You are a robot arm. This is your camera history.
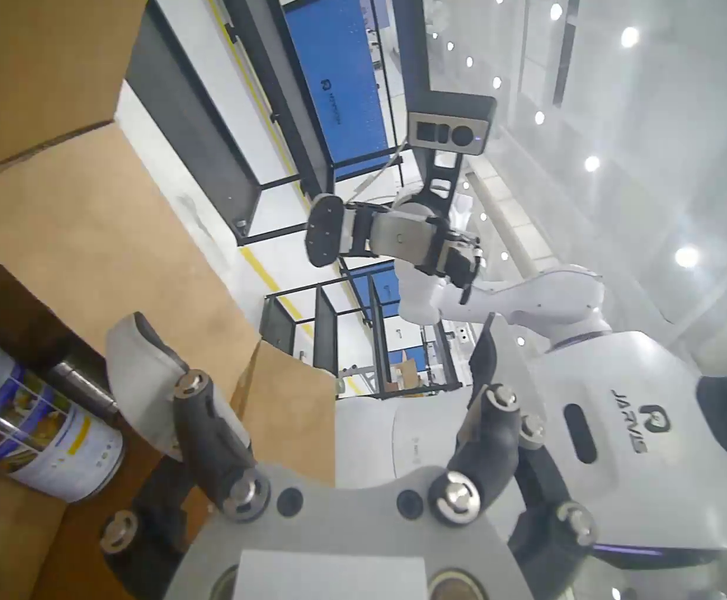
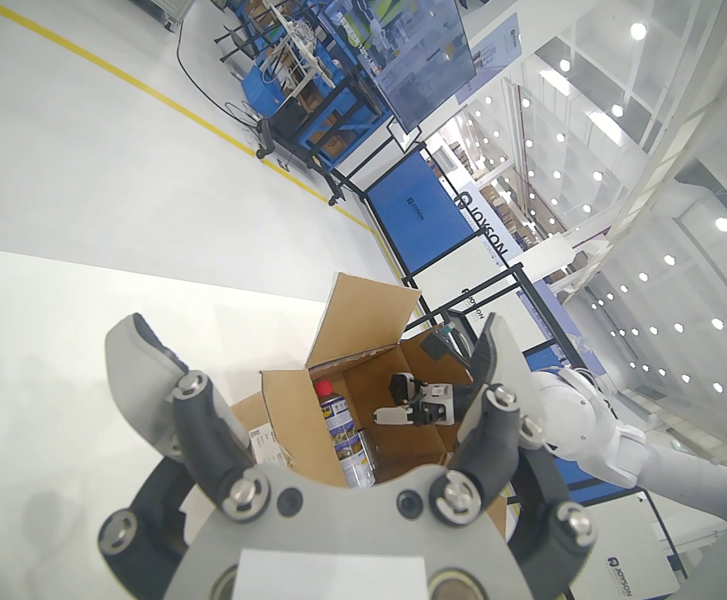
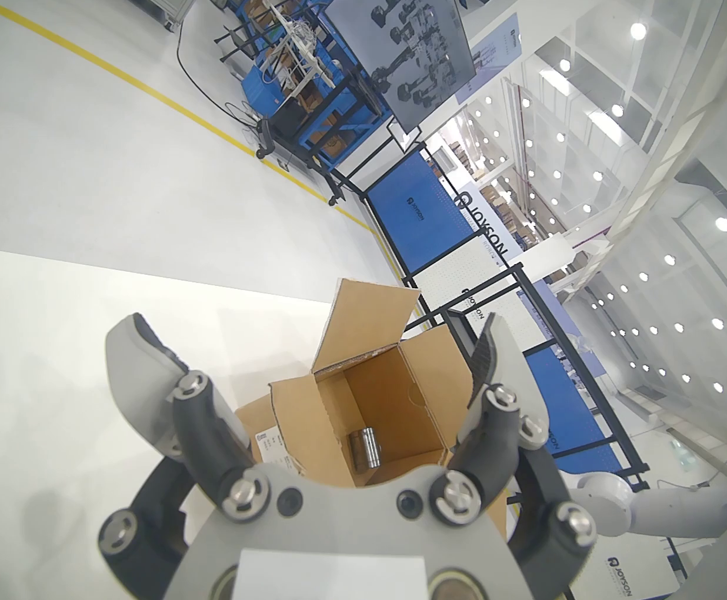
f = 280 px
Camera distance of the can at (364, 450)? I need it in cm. It's 53.4 cm away.
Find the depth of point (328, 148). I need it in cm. The depth is 321.1 cm.
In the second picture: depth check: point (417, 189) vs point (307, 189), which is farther The more distant is point (417, 189).
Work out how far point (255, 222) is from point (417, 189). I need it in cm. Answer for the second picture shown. About 244.8 cm.
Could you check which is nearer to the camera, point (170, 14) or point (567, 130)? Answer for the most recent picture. Should be point (170, 14).
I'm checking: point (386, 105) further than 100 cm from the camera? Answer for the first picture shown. Yes.
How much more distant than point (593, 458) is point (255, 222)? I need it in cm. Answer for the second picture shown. Looks like 149.8 cm.
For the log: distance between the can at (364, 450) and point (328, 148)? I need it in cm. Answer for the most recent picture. Estimated: 338.4 cm.
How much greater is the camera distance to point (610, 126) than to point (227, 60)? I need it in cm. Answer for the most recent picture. Point (610, 126) sits 141.5 cm further back.
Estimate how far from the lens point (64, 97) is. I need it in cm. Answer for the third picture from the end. 12.6 cm from the camera.
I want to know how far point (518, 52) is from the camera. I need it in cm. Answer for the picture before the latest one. Roughly 298.2 cm.
